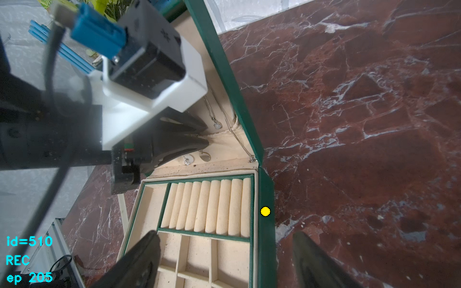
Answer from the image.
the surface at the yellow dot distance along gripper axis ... 8 centimeters
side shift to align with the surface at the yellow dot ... 5 centimeters to the right
